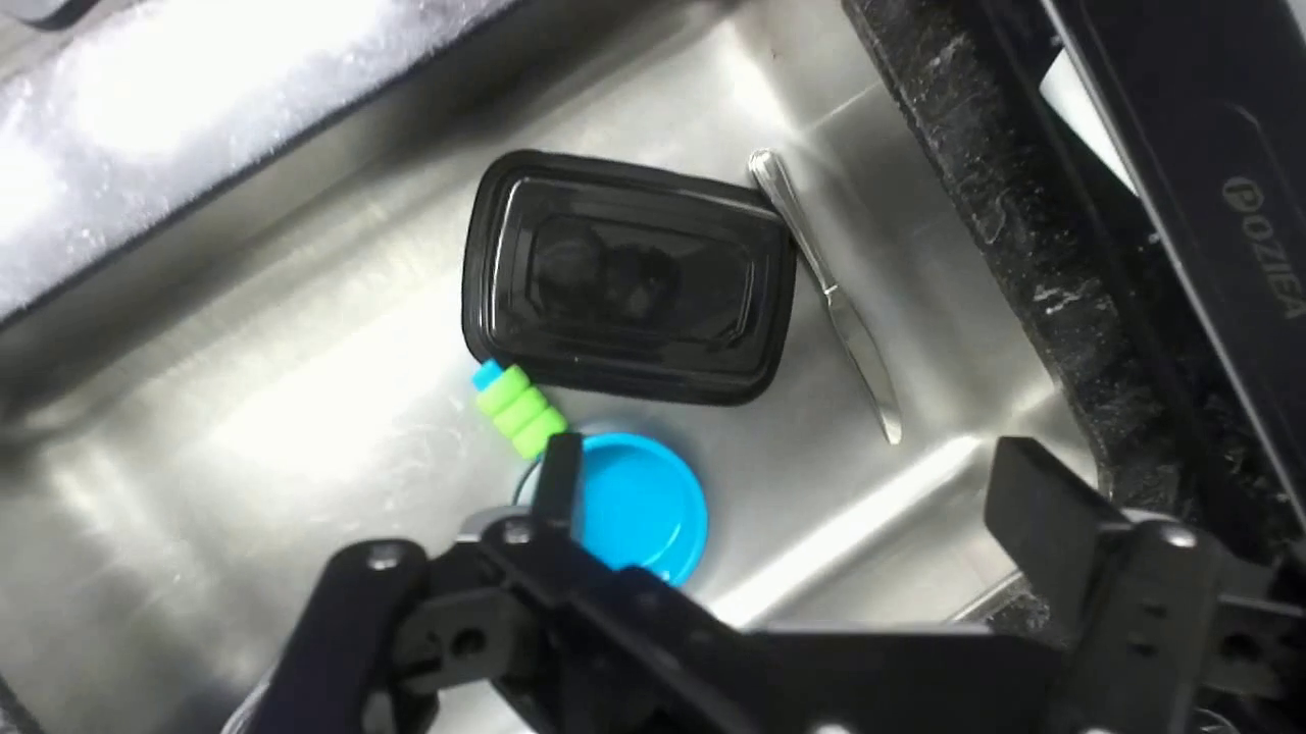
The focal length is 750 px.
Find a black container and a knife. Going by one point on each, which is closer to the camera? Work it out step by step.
Black container: pixel (628, 275), depth ~ 45.7 cm
Knife: pixel (829, 297), depth ~ 52.0 cm
Comparison: 45.7 < 52.0
Answer: black container
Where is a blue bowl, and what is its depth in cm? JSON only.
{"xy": [642, 504], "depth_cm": 52.6}
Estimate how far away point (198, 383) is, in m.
0.480
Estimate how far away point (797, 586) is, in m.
0.534
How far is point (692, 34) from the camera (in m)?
0.486
